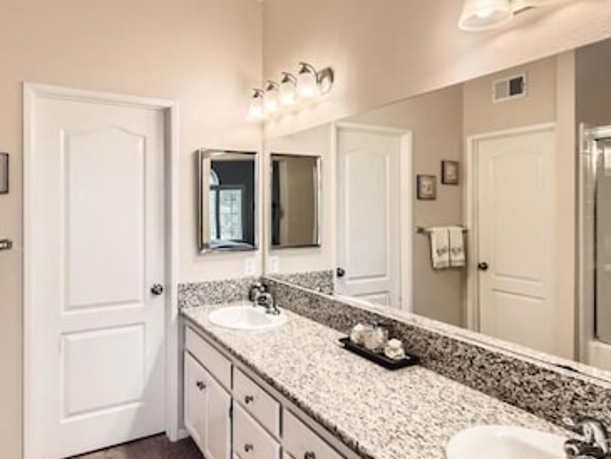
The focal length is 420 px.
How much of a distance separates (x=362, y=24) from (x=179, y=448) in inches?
102

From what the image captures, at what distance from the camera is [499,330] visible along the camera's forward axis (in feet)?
4.91

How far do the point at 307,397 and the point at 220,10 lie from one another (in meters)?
2.42

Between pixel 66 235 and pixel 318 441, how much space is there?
1.84 m

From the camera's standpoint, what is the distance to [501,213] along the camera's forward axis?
4.89ft

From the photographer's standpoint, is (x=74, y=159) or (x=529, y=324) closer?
(x=529, y=324)

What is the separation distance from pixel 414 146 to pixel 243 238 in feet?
4.60

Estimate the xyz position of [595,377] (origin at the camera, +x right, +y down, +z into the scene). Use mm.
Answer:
(794, 403, 1217)

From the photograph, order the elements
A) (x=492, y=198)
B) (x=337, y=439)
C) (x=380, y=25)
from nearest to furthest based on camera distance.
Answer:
(x=337, y=439), (x=492, y=198), (x=380, y=25)

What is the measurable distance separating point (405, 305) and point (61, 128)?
2065 millimetres

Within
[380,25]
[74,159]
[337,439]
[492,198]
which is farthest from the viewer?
[74,159]

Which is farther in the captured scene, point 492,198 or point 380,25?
point 380,25

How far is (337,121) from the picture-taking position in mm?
2249

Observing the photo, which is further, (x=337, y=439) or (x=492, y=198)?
(x=492, y=198)

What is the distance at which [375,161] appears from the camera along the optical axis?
2041 millimetres

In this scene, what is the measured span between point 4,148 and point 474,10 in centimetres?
224

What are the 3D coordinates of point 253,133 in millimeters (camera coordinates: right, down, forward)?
(-359, -663, 2851)

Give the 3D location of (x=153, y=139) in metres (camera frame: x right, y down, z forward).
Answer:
(-0.95, -0.56, 2.57)

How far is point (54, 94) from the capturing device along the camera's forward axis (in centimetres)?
224

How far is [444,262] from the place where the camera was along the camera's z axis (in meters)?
1.70

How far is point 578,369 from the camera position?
1.27 metres

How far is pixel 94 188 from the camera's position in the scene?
2425mm

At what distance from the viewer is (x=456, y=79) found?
1601mm
